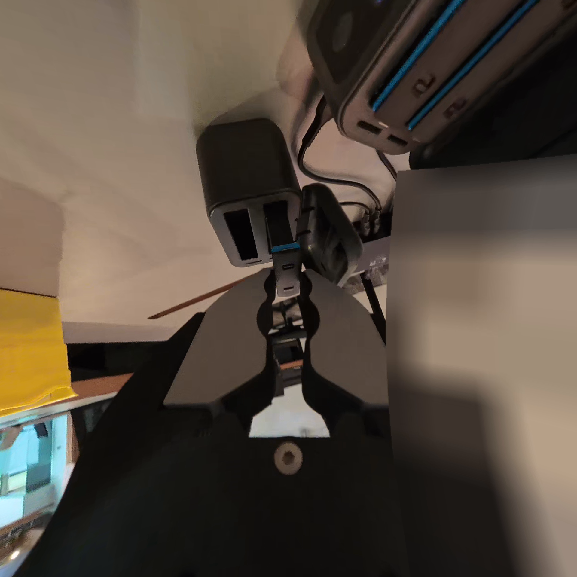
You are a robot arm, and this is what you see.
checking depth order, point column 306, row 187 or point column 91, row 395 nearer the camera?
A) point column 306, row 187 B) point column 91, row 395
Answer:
A
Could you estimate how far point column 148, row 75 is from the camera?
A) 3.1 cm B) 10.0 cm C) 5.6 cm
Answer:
B
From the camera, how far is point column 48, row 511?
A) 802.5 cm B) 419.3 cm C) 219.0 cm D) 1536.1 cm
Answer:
B
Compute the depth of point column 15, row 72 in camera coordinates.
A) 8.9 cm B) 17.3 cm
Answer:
A
